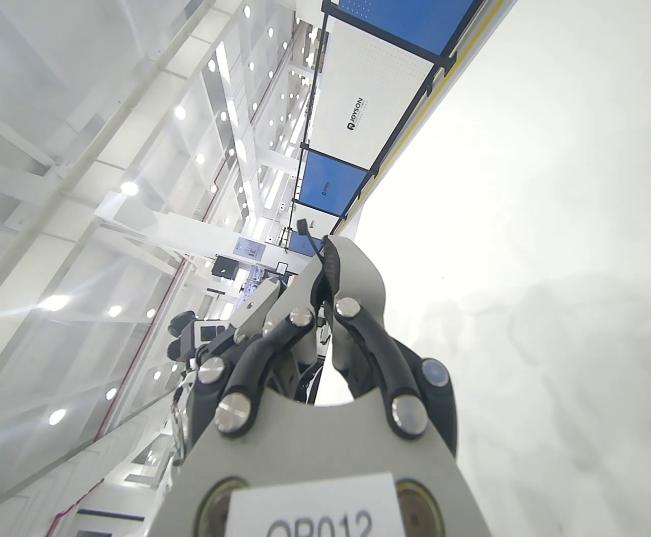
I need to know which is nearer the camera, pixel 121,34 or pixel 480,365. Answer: Going with pixel 480,365.
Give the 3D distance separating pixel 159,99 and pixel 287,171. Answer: They're about 3.28 metres apart.
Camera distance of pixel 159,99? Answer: Roughly 4.69 metres from the viewpoint.
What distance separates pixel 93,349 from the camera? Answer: 4.85 metres.
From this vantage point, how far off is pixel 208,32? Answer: The depth is 5.11 metres.
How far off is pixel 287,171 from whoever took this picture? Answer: About 6.97 metres from the camera.
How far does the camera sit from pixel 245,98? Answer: Estimated at 6.30 metres.
